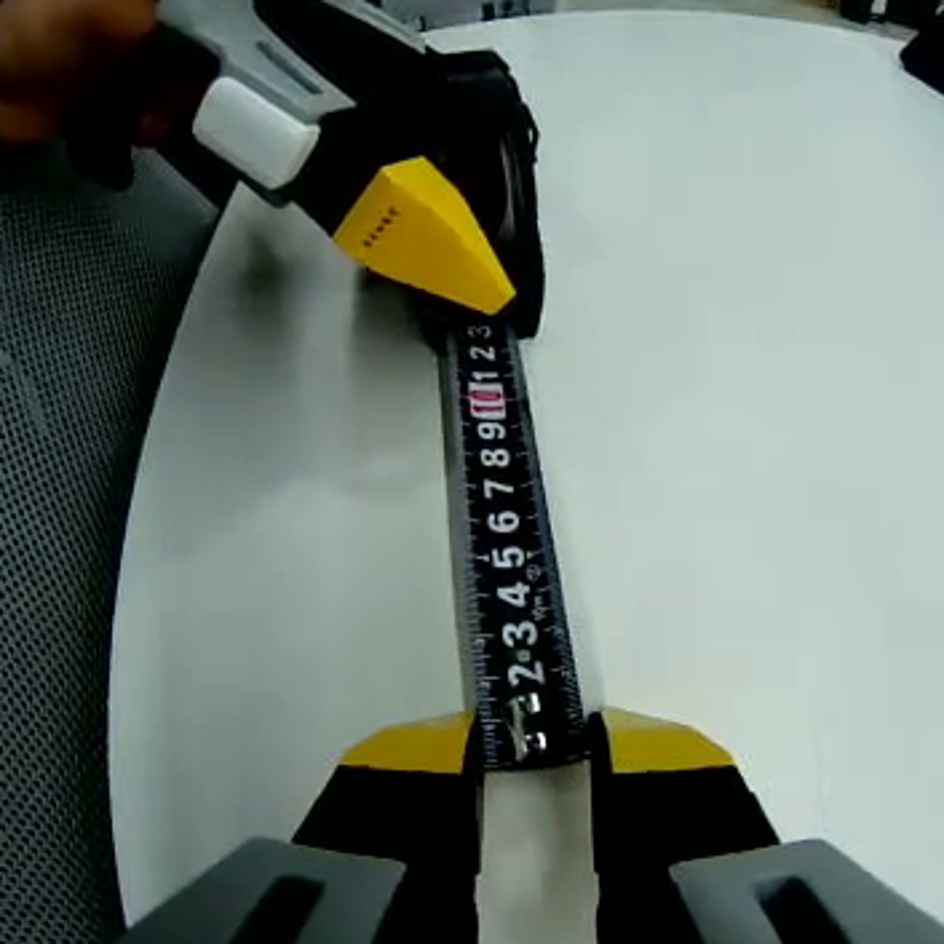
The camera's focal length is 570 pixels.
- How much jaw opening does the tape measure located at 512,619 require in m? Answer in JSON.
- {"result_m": 0.024}
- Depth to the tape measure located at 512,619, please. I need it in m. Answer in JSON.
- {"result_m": 0.127}
